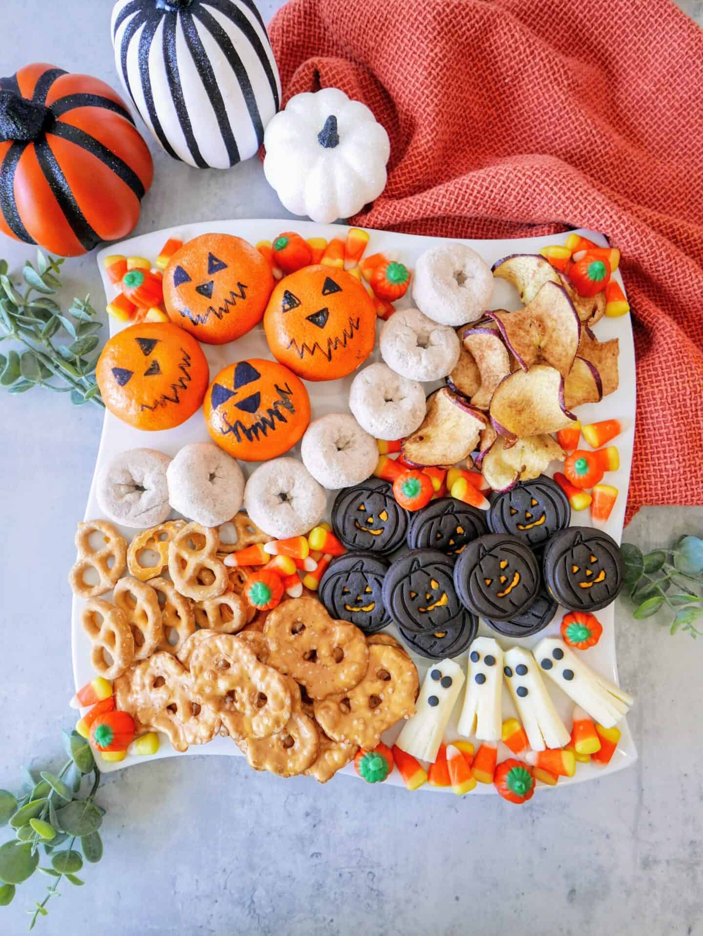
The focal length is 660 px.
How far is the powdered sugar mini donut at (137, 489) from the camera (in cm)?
37.8
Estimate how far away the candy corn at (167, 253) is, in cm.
39.3
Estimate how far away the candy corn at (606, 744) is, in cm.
38.3
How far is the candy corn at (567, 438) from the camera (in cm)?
38.9
